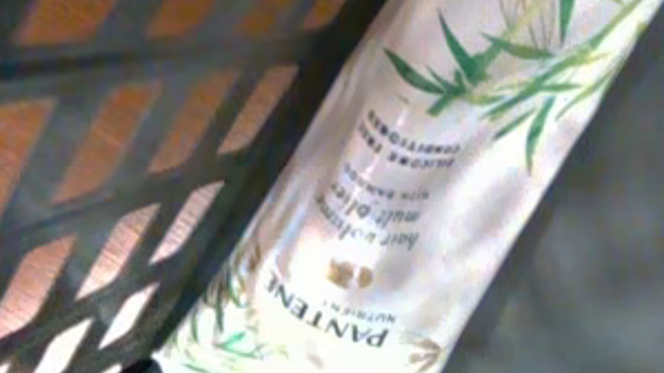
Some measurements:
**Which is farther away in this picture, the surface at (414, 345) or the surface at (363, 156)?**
surface at (414, 345)

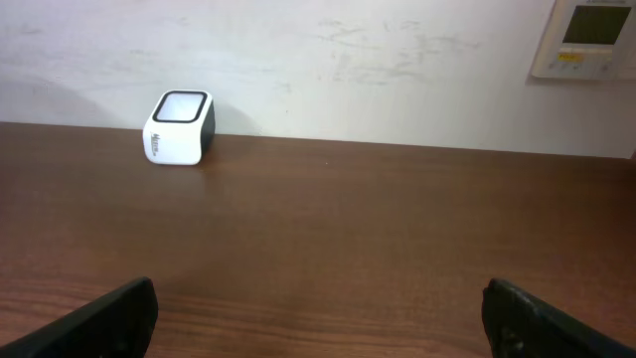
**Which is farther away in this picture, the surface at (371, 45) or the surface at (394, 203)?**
surface at (371, 45)

